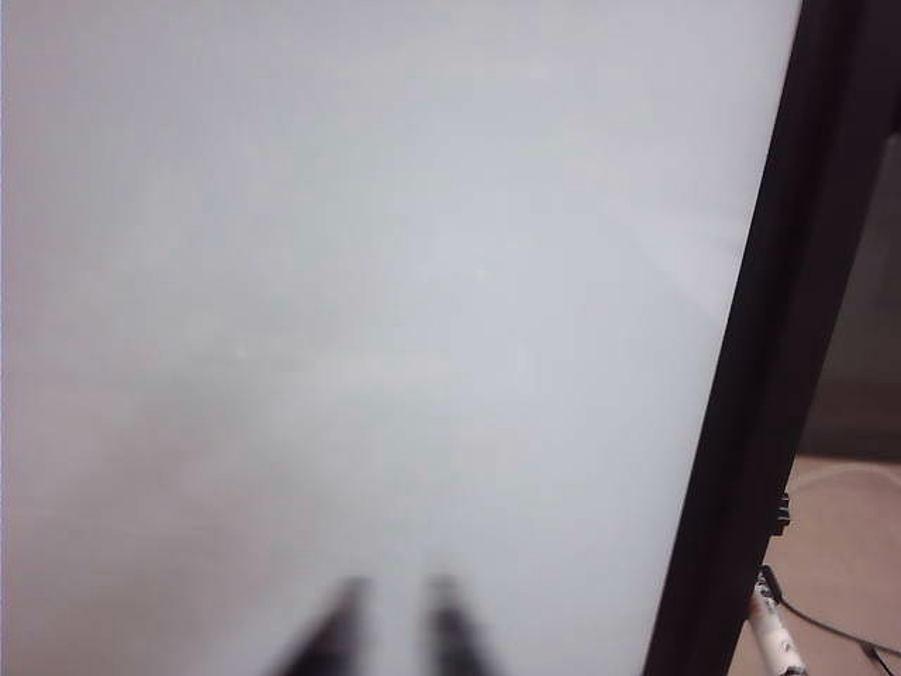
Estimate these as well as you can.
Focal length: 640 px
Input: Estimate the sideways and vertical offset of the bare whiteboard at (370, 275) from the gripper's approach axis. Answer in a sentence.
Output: You'd move 3.3 cm to the left and 4.1 cm down.
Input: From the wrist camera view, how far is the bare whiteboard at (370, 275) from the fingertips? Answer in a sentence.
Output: The gap is 19.6 cm.
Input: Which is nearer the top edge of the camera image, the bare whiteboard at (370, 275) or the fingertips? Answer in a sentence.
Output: The bare whiteboard at (370, 275) is closer to the top edge than the fingertips.
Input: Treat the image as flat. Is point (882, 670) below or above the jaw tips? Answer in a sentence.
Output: Point (882, 670) appears below the jaw tips in the image.
